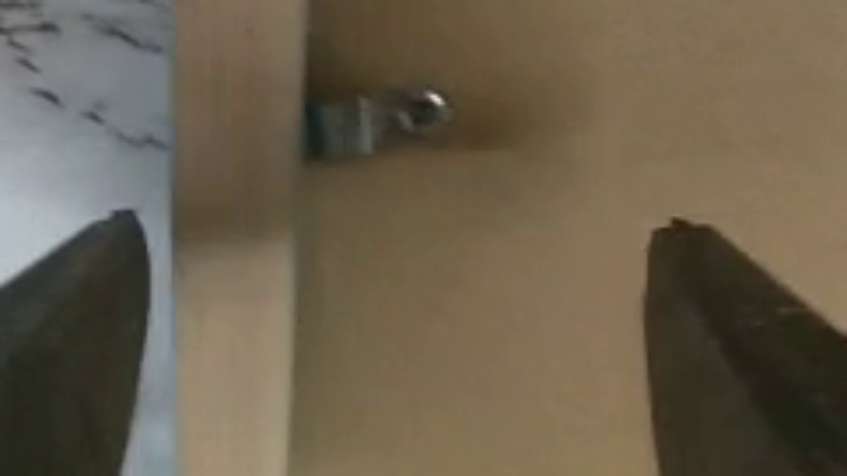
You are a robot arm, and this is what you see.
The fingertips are 27mm off the table.
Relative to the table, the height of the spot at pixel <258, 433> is 16mm.
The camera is 149mm above the table.
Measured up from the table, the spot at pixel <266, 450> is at 16mm.
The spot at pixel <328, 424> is 0mm above the table.
